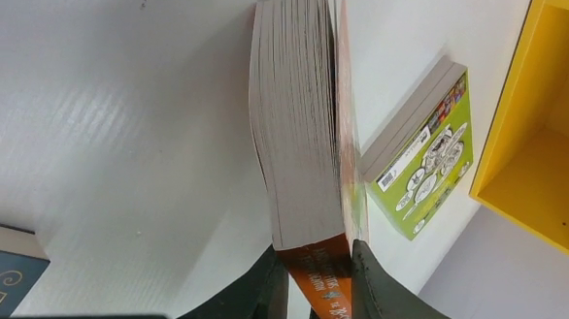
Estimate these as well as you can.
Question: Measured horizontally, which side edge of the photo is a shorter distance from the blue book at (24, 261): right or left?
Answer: Left

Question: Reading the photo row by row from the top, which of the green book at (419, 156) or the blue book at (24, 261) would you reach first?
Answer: The green book

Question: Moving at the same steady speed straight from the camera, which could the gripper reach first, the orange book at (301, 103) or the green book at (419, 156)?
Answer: The orange book

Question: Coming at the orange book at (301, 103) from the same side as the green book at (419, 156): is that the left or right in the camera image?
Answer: Right

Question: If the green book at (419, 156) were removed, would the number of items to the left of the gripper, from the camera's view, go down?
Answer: No

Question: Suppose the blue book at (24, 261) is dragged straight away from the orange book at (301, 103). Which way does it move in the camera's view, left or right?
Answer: Left

